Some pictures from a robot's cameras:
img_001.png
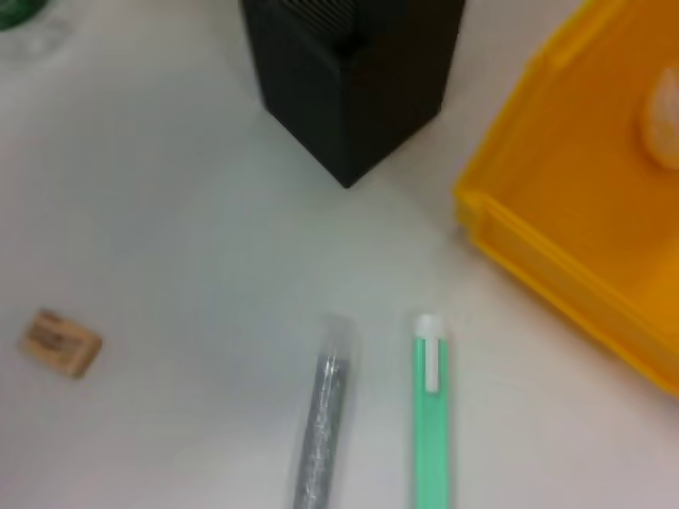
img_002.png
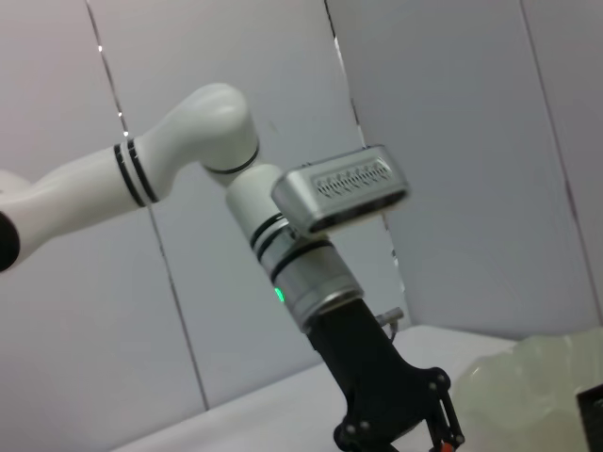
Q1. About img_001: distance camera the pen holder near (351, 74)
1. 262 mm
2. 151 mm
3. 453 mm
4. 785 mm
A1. 1

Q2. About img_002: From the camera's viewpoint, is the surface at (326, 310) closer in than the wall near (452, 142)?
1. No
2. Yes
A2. 2

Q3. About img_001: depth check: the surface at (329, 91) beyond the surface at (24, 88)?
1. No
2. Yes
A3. 1

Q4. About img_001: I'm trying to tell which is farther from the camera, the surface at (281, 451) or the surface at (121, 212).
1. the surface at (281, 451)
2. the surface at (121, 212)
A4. 2

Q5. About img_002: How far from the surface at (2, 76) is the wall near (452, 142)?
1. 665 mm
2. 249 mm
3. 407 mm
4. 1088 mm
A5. 1

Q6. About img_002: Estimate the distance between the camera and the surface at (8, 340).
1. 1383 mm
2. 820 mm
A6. 2

